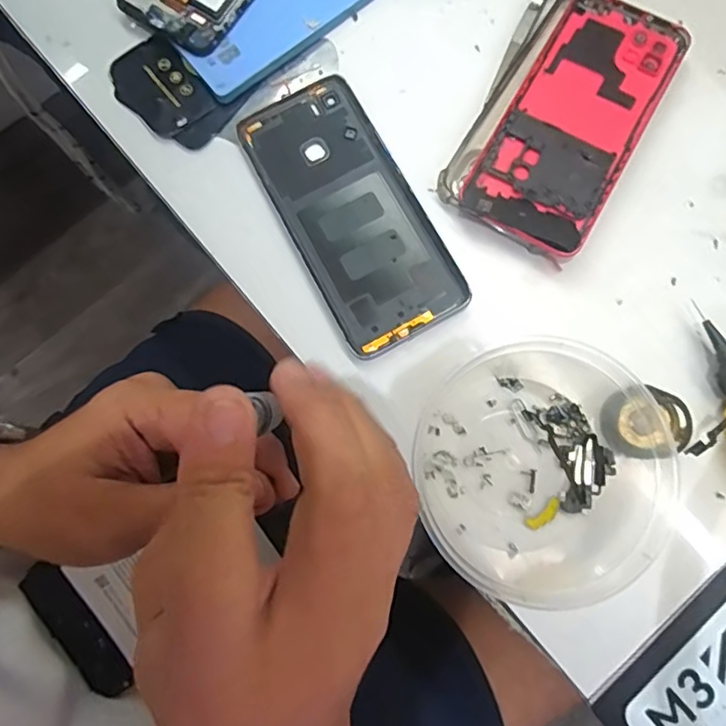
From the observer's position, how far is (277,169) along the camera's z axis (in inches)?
13.42

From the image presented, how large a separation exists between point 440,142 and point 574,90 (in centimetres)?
8.7

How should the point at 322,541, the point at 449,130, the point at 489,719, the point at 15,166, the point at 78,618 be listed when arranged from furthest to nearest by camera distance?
the point at 15,166 > the point at 489,719 > the point at 449,130 > the point at 78,618 > the point at 322,541

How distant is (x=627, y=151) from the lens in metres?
0.32

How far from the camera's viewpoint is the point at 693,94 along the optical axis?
1.098 feet

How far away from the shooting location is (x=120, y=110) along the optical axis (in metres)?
0.35

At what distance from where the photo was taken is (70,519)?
24.8 centimetres

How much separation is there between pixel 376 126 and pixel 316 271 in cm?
9.8

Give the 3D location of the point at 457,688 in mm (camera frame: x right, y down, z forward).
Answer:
(82, 280, 504)

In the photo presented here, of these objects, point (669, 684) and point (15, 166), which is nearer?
point (669, 684)

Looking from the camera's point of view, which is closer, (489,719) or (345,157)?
(345,157)

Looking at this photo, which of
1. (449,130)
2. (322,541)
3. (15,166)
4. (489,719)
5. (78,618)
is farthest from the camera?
(15,166)

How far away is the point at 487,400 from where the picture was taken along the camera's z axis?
1.048 ft

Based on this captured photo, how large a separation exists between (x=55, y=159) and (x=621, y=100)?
1.13 m

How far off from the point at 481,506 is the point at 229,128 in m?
0.27

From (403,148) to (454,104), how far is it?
1.61 inches

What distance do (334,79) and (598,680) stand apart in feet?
1.22

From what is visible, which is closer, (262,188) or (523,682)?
(262,188)

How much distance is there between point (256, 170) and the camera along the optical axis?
340mm

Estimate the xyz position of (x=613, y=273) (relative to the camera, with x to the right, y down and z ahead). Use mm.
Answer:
(148, -53, 327)

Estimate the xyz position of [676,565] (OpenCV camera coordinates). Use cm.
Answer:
(17.0, 10.9, 30.8)

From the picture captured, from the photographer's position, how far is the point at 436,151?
1.082ft

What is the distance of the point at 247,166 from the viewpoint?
339 mm
